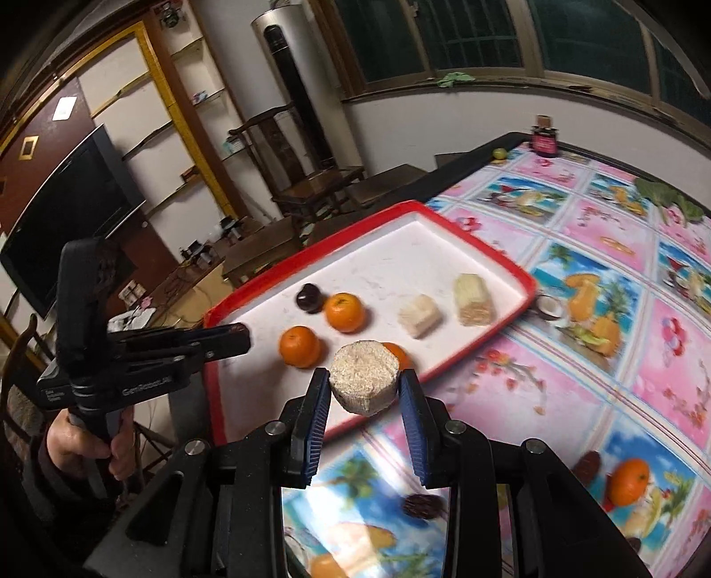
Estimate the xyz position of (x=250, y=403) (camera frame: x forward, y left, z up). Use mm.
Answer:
(230, 106, -92)

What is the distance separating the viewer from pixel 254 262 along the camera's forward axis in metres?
1.093

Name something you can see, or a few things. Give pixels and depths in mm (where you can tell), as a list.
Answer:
- date (585, 464)
- pale corn chunk (363, 382): 111 mm
- patterned tablecloth (578, 347): 176 mm

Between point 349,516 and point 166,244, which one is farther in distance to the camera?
point 166,244

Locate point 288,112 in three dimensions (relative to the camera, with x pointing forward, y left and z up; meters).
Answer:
(1.399, 0.482, 1.254)

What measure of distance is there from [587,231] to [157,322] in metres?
1.909

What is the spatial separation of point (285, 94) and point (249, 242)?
3.679ft

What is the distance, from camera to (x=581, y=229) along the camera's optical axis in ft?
0.844

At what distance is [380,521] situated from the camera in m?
0.141

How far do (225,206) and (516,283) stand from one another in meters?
1.974

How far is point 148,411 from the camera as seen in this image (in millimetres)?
1300

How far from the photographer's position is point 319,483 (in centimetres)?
17.0

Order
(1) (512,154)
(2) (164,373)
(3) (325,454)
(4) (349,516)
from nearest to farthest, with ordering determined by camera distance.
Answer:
(2) (164,373)
(4) (349,516)
(3) (325,454)
(1) (512,154)

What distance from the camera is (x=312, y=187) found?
1.424 meters

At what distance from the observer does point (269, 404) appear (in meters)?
0.224

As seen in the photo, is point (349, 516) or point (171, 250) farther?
point (171, 250)

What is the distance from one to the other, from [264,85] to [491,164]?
69.27 inches

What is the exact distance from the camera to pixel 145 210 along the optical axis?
135.8 centimetres
